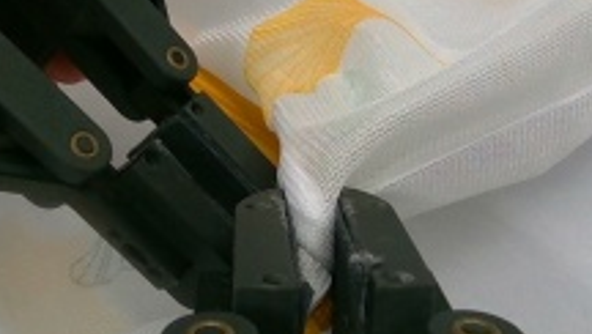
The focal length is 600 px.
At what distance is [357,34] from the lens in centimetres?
13.2

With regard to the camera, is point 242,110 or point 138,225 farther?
point 242,110

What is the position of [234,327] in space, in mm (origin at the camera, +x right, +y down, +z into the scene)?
(-8, 20, 71)

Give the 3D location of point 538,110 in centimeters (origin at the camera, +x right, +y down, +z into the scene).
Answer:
(5.4, -1.2, 13.6)

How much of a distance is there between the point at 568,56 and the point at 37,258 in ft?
0.523

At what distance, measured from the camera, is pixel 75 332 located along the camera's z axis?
0.557ft

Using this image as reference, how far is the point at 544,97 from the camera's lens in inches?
5.29

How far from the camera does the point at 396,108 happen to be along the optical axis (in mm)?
111

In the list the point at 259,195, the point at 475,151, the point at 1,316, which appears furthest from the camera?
the point at 1,316

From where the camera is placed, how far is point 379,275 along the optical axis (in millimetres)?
78

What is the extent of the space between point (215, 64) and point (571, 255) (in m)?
0.105

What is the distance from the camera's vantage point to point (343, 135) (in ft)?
0.343

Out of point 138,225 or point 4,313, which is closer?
point 138,225

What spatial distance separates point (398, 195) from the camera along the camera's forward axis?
0.124 metres

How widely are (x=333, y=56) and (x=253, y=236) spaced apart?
0.054 meters

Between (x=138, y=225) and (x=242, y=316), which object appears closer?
(x=242, y=316)

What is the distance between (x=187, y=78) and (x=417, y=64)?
0.047 m

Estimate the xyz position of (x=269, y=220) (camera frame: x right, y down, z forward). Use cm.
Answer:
(-0.4, 0.8, 9.2)

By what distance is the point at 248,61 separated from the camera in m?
0.133

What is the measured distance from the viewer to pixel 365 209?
0.096 meters

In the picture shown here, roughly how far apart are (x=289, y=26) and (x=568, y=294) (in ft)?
0.324

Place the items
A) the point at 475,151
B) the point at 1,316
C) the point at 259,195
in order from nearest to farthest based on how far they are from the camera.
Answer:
the point at 259,195 → the point at 475,151 → the point at 1,316

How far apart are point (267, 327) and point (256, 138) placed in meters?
0.053
